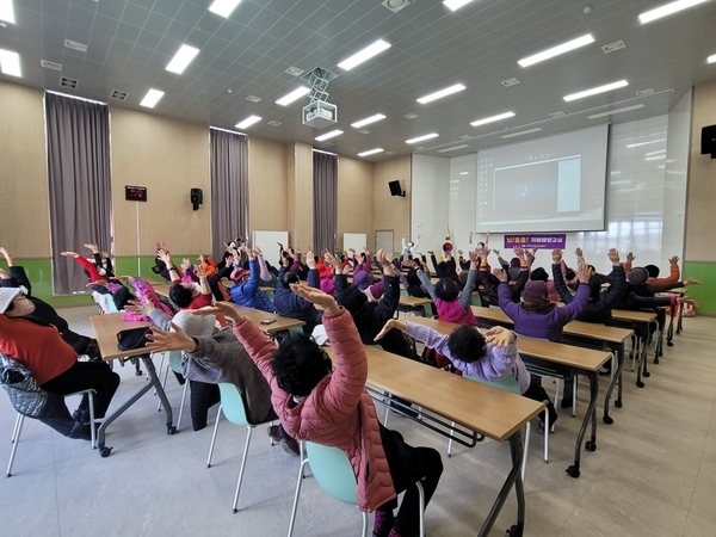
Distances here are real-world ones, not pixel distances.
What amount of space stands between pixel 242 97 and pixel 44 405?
7339mm

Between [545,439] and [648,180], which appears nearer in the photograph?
[545,439]

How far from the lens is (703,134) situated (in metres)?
6.64

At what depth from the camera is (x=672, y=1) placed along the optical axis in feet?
15.0

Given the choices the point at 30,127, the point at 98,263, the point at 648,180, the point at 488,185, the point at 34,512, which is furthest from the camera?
the point at 488,185

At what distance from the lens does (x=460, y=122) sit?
9.24 m

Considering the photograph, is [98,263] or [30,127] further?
[30,127]

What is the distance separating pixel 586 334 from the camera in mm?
3064

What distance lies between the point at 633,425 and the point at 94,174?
34.3 feet

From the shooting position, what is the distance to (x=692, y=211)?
716 cm

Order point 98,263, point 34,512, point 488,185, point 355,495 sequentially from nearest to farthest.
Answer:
point 355,495 < point 34,512 < point 98,263 < point 488,185

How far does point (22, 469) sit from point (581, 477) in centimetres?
366

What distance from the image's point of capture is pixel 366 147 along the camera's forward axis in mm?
11828

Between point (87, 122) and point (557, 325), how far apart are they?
33.0ft

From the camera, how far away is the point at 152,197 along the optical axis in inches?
350

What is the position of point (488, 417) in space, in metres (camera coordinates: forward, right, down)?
(1.57, 0.59, 0.67)

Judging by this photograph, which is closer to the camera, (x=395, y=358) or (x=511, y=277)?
(x=395, y=358)

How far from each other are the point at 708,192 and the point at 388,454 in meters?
9.06

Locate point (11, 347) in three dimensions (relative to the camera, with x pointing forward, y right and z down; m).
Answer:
(2.14, -2.12, 0.49)

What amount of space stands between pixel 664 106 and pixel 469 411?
10.1 metres

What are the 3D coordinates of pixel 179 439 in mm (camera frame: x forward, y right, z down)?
(2689, -1372, 1317)

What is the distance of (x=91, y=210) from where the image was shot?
26.6ft

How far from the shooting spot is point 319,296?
1187 millimetres
